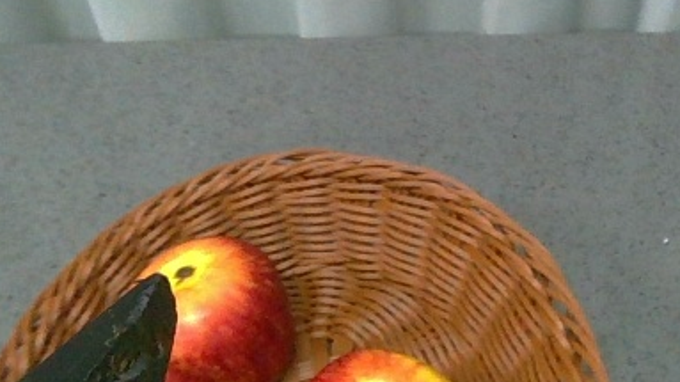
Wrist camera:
(1) Figure out whether the apple basket at <521, 288> lies left or right of the hand.
Solution: right
(2) Depth reading at the apple basket at <521, 288>?
Solution: about 305 millimetres
